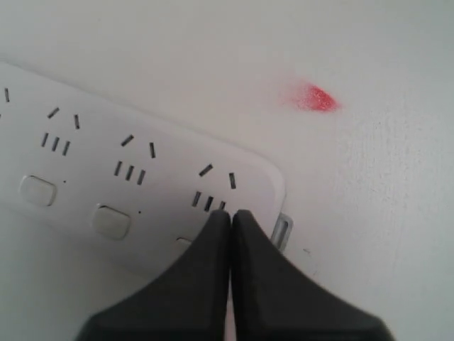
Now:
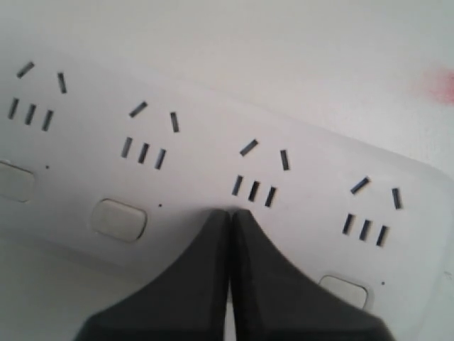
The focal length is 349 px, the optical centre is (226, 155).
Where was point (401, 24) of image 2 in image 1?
[265, 45]
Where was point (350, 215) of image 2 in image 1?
[197, 192]
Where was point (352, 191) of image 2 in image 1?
[200, 174]
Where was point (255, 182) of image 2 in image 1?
[131, 166]
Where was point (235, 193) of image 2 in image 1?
[116, 174]
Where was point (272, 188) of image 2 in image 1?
[142, 171]
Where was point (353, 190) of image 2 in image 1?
[201, 174]
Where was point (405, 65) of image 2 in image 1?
[269, 78]
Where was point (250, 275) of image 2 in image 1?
on the gripper
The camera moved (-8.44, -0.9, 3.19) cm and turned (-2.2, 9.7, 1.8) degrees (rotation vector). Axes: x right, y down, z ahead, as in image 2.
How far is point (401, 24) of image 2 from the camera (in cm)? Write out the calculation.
Same point in image 1: (265, 45)
Lens distortion: small
Without the rotation = (265, 45) rotated by (2.2, -9.7, -1.8) degrees = (202, 30)
Shift in x = 202 - 401 = -199 px
Pixels from centre = 202 - 226 = -24 px
Depth = (focal length × move right - pixels from centre × move ahead) / shift = (349 × (-8.44) - (-24) × 3.19) / (-199) = (-2945.56 - (-76.56)) / (-199) = -2869 / (-199) = 14.4 cm
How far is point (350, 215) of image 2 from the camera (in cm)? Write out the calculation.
Same point in image 1: (197, 192)
Lens distortion: small
Without the rotation = (197, 192) rotated by (2.2, -9.7, -1.8) degrees = (137, 181)
Shift in x = 137 - 350 = -213 px
Pixels from centre = 137 - 226 = -89 px
Depth = (focal length × move right - pixels from centre × move ahead) / shift = (349 × (-8.44) - (-89) × 3.19) / (-213) = (-2945.56 - (-283.91)) / (-213) = -2661.65 / (-213) = 12.5 cm
